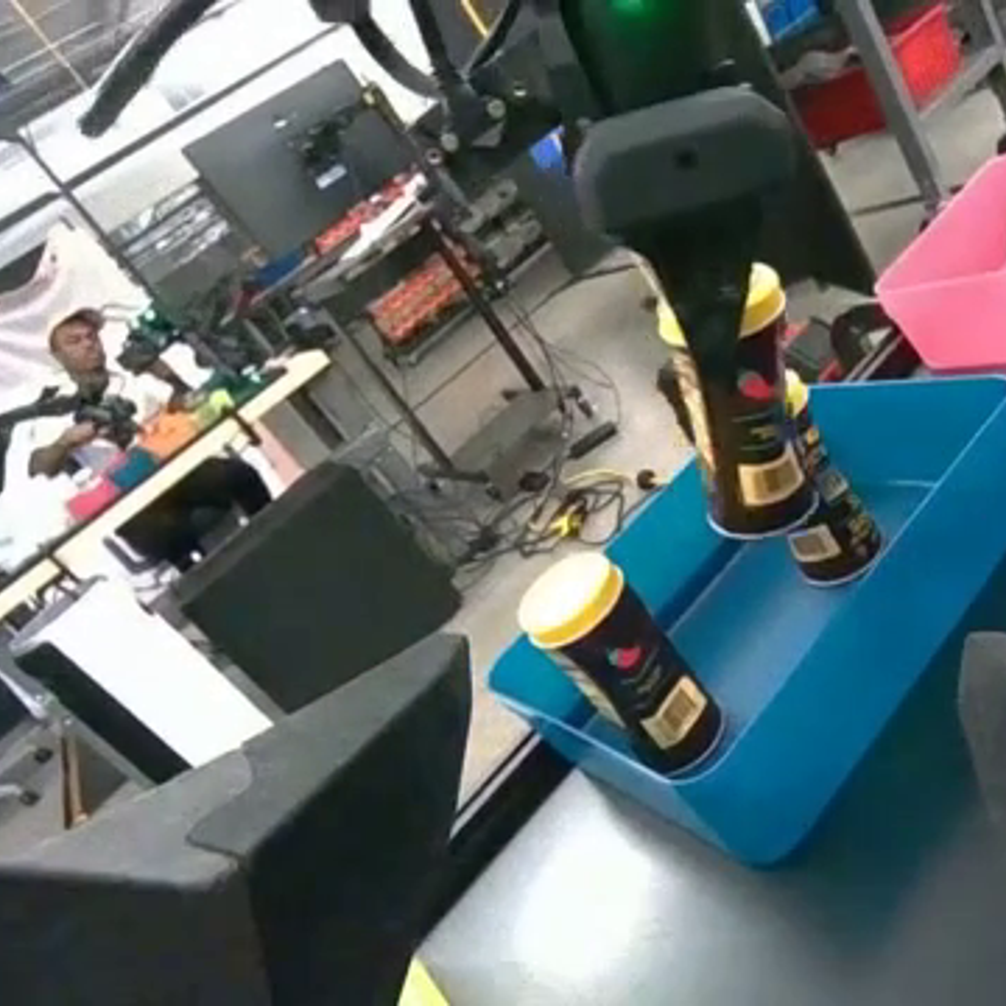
the lid at pixel (568, 599) - width	4.7 cm
Euclidean the lid at pixel (568, 599)–the blue bin at pixel (811, 655)	11.1 cm
